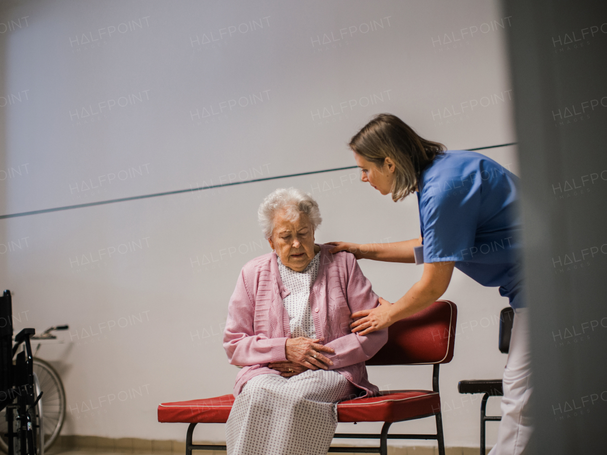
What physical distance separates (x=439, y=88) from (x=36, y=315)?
11.4ft

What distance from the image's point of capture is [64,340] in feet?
13.0

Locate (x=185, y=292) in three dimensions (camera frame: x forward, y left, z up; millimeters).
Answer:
(3647, 840, -465)

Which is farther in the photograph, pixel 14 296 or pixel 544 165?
pixel 14 296

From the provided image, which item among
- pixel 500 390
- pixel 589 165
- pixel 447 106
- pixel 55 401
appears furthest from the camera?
pixel 55 401

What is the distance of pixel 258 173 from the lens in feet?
11.6

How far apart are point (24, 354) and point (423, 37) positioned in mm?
2892

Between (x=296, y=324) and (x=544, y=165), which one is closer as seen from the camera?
(x=544, y=165)

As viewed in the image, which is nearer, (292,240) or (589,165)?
(589,165)

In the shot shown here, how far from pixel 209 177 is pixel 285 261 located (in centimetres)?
179

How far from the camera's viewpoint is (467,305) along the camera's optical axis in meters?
2.94

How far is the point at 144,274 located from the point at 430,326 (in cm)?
242

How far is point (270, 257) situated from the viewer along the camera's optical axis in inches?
84.7

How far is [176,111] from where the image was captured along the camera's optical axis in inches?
152

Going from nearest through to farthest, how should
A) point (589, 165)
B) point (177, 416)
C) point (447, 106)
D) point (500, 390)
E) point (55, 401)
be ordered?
point (589, 165), point (177, 416), point (500, 390), point (447, 106), point (55, 401)

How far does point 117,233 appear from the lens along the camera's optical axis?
3.93 metres

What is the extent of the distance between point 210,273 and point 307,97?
1382mm

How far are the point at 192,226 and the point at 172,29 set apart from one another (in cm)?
155

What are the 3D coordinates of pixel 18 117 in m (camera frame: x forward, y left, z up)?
(4.41, 2.45, 0.95)

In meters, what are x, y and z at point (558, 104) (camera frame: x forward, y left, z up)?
(0.23, -0.11, 0.06)

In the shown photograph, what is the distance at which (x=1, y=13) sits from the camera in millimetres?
4575

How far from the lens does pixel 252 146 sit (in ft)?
11.8

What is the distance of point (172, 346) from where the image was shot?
364 centimetres
